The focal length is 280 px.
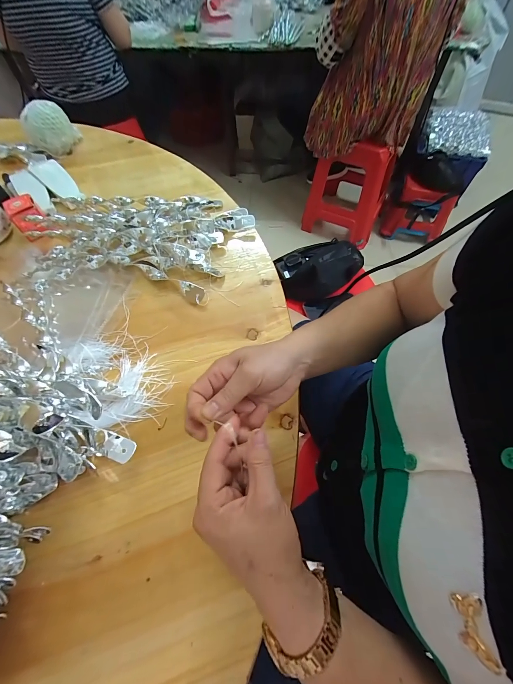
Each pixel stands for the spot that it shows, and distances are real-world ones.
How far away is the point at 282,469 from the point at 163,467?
5.39 inches

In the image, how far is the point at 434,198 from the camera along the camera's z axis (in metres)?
1.288

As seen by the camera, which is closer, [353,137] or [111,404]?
[111,404]

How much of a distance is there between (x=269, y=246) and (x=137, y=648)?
1.528 meters

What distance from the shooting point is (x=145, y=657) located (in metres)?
0.255

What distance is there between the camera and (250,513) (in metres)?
0.197

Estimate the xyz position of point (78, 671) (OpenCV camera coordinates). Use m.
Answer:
(-0.156, 0.289, 0.252)

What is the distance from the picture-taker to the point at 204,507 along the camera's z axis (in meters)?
0.206

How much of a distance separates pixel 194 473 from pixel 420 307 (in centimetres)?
32.1

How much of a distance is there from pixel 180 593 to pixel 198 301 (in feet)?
1.117

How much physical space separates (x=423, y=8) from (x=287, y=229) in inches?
33.71

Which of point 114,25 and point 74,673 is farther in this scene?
point 114,25

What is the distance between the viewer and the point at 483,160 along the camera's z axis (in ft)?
4.479

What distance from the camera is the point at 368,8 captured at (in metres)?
0.855

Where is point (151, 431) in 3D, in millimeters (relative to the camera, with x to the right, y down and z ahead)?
(-127, 110, 347)

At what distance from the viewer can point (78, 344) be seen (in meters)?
0.398

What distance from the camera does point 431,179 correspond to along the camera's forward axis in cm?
126.5

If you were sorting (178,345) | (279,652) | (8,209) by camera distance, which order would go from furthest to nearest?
(8,209) > (178,345) > (279,652)

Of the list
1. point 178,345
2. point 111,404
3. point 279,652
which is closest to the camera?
point 279,652

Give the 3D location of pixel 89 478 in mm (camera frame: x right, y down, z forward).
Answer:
(-189, 154, 323)

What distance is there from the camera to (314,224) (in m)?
1.473

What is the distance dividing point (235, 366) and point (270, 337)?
0.473 ft
